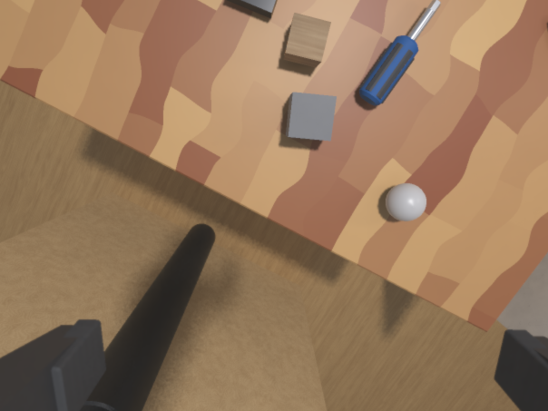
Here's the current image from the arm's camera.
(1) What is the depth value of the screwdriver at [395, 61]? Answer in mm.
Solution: The camera is 322 millimetres from the screwdriver at [395, 61].
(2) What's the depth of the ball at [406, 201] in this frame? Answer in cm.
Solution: Estimated at 34.1 centimetres.
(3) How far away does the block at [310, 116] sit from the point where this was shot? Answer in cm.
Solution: I'd estimate 31.8 centimetres.
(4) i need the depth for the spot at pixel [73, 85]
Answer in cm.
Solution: Around 34.4 centimetres.
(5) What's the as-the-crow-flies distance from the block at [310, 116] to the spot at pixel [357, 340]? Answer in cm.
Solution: It's about 113.7 centimetres.
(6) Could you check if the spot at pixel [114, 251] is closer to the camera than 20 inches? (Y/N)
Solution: N
